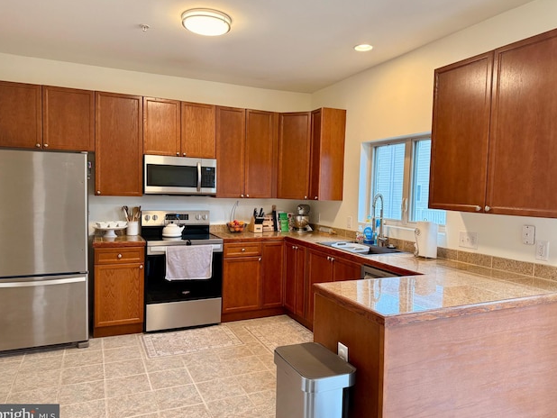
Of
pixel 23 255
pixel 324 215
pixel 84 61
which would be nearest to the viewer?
pixel 23 255

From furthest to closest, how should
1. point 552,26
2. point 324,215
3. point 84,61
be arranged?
point 324,215 > point 84,61 > point 552,26

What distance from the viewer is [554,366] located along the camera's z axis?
1.94m

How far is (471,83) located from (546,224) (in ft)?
3.13

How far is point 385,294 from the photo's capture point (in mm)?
1811

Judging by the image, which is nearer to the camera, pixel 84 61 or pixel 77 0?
pixel 77 0

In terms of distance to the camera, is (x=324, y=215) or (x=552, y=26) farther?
(x=324, y=215)

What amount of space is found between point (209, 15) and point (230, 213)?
2376 millimetres

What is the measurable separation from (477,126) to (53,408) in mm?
3114

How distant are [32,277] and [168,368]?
1331mm

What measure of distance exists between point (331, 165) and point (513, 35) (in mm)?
2045

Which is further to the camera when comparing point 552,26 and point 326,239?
point 326,239

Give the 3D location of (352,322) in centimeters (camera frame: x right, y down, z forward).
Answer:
(33, 50, 170)

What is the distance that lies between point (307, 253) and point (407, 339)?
227 centimetres

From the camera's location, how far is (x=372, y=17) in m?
2.68

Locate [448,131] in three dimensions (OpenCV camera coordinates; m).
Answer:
(1.11, -0.50, 2.53)

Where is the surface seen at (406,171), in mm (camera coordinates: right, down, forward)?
(1161, -340, 3522)

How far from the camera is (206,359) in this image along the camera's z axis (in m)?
3.13

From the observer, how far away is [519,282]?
7.16ft

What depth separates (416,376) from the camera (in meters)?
1.58

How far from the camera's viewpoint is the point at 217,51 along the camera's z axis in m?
3.44

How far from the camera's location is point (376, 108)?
3732mm

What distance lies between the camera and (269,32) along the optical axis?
9.84 feet
